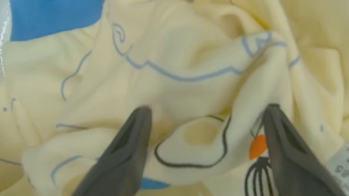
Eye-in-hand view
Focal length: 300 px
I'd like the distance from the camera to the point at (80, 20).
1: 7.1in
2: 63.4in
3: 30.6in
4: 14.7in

1

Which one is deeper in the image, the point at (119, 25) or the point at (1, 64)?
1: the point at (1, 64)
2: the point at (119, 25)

1

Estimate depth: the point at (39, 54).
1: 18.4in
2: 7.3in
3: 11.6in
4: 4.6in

2

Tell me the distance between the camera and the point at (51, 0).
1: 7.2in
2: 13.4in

1

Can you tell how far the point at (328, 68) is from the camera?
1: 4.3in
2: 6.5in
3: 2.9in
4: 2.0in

1

